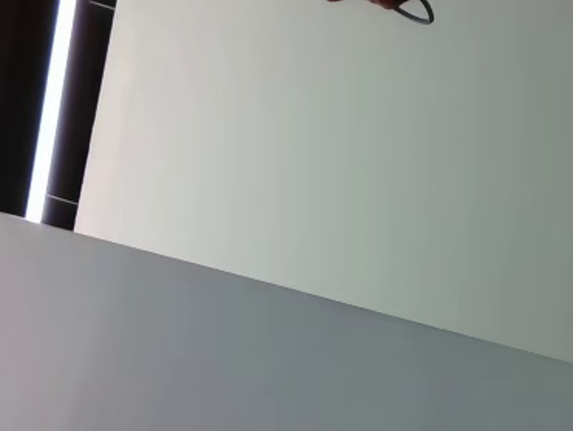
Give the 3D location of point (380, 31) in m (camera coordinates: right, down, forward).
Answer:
(0.258, -0.502, 2.584)

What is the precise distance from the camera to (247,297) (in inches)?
30.95

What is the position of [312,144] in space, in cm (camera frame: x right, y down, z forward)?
(7.5, -20.3, 269.3)

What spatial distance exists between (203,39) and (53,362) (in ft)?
7.022

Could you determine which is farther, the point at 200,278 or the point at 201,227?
the point at 201,227

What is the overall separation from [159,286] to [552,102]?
1.784 m

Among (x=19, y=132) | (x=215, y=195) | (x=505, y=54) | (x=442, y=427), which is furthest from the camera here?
(x=19, y=132)

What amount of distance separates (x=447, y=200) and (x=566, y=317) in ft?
1.448

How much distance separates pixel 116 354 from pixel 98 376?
0.024m

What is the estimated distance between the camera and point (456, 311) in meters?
2.532

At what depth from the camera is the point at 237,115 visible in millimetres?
2807

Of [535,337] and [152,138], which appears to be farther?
[152,138]

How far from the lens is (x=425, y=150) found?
253.7 cm

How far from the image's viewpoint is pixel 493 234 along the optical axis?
2.463 m

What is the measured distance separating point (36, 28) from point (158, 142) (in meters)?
0.868

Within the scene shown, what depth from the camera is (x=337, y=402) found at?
75.1 cm

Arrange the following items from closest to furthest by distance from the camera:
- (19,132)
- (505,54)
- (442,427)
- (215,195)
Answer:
(442,427)
(505,54)
(215,195)
(19,132)

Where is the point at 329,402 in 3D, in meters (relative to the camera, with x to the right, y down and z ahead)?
(0.035, 0.151, 0.753)

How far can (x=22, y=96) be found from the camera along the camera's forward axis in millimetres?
3466

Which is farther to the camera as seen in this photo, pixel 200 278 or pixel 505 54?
pixel 505 54

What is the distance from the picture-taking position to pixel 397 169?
2.577 meters

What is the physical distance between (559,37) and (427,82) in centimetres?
36.5

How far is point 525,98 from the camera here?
7.888ft
